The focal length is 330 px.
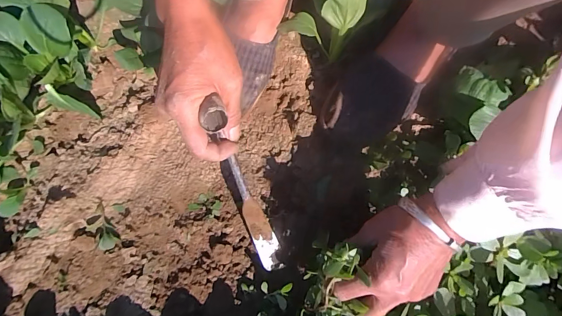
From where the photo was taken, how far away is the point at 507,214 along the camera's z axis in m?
0.258

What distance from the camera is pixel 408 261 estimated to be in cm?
28.7

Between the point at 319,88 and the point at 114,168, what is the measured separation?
28.3 centimetres

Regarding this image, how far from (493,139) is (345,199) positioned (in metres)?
0.183

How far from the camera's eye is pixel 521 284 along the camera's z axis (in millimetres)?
344

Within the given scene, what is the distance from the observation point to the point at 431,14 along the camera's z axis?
1.095 feet

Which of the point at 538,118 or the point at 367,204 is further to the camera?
the point at 367,204

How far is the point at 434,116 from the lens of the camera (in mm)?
452

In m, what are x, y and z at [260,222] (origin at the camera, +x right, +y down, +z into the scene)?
(-0.023, 0.070, 0.360)

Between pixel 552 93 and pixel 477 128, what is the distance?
132 millimetres

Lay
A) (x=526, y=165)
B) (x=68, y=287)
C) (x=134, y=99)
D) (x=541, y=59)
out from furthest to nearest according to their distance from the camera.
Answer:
(x=541, y=59)
(x=134, y=99)
(x=68, y=287)
(x=526, y=165)

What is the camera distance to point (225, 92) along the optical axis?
0.274 meters

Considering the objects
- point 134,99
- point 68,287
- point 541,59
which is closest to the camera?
point 68,287

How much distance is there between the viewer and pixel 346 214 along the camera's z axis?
41.2cm

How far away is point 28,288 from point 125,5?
371mm

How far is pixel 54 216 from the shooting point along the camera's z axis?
38.0 centimetres

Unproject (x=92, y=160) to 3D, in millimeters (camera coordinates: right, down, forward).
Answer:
(-246, 3, 414)

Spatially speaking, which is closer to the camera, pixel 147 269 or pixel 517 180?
pixel 517 180

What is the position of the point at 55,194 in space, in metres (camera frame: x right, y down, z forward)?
(-0.282, 0.046, 0.396)

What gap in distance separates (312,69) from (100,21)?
323 mm

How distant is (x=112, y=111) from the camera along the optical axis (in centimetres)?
45.0

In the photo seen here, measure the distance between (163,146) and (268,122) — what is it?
0.143 metres

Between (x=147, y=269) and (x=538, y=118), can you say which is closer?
(x=538, y=118)
